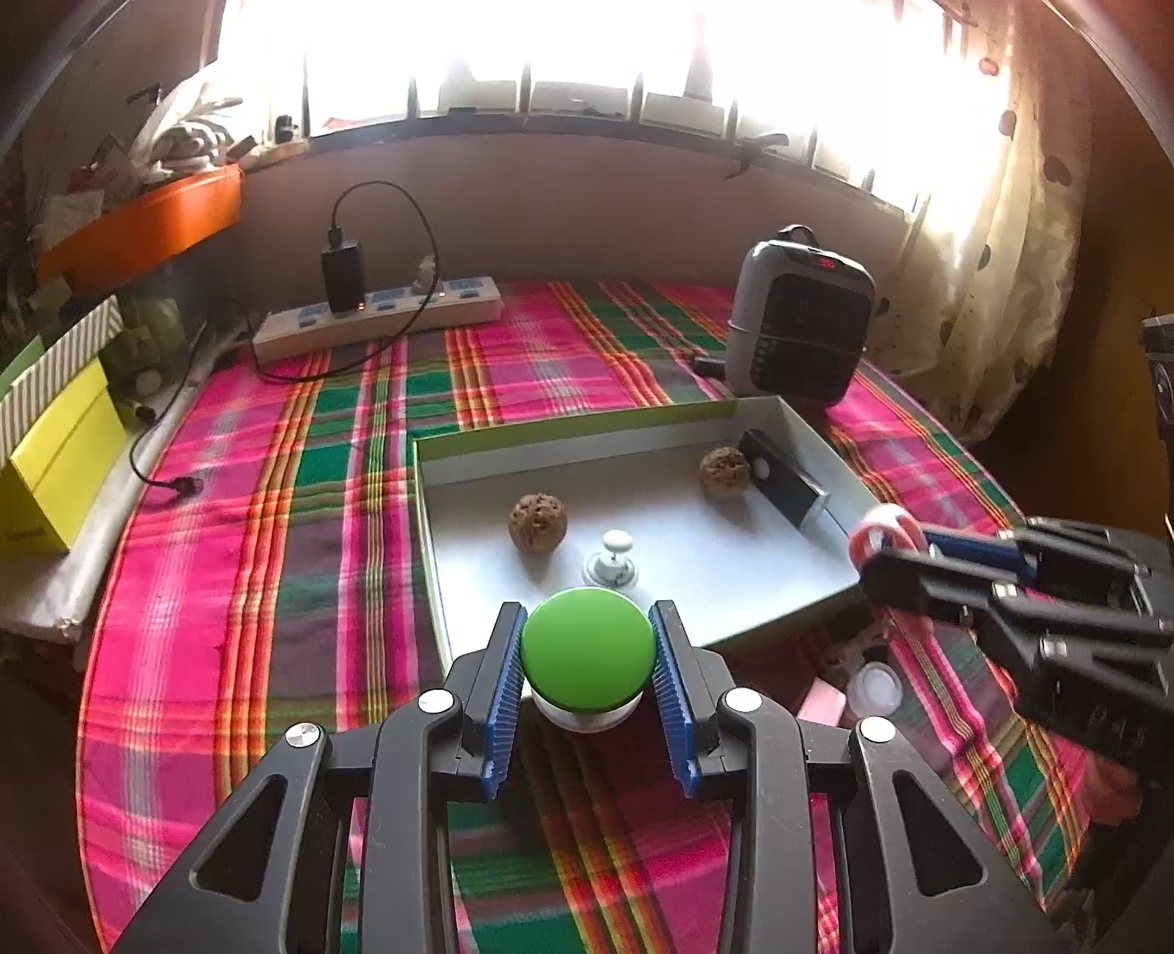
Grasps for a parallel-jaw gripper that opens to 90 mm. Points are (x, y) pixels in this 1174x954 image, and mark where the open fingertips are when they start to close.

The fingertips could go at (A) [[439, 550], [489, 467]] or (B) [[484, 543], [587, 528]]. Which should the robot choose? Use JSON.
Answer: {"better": "B", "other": "misses"}

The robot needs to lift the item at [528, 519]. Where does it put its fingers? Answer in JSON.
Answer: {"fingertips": [[487, 538], [586, 539]]}

